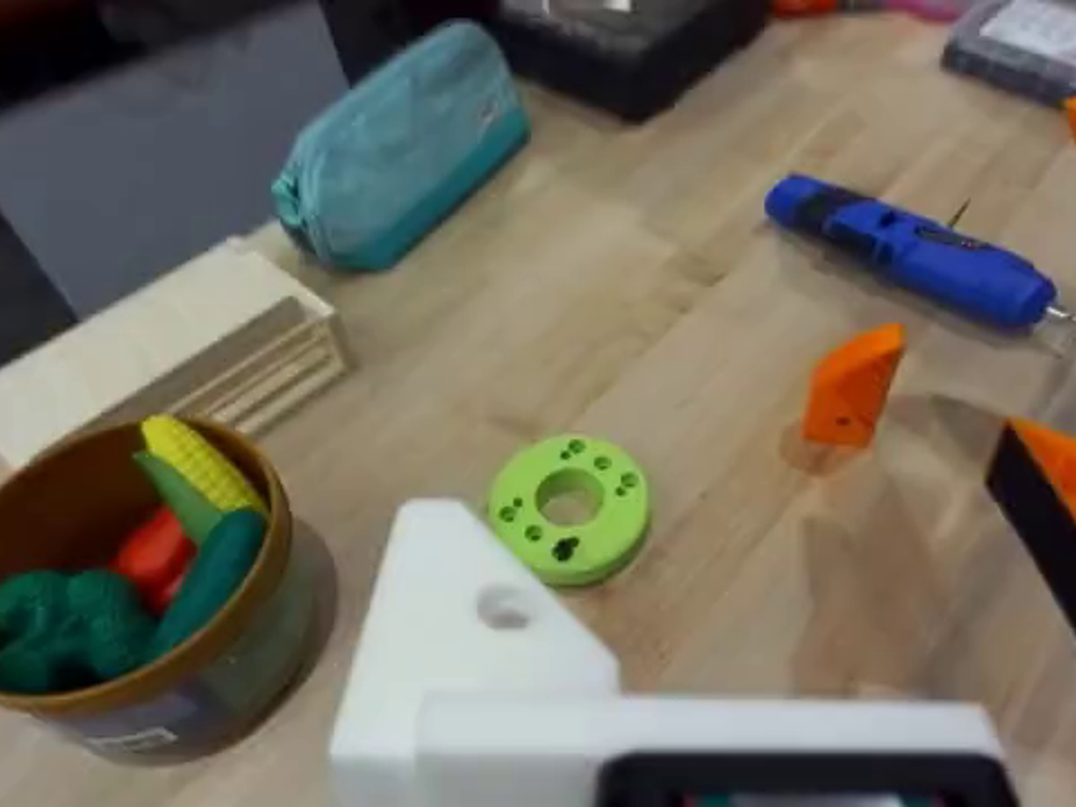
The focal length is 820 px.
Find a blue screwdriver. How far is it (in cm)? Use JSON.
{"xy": [951, 267], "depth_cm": 53.3}
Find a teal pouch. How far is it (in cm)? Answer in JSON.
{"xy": [404, 146], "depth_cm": 58.7}
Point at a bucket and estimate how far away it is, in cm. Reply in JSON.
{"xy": [50, 523], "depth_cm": 38.3}
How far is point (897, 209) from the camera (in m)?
0.573
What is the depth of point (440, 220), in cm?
63.1
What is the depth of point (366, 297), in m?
0.581
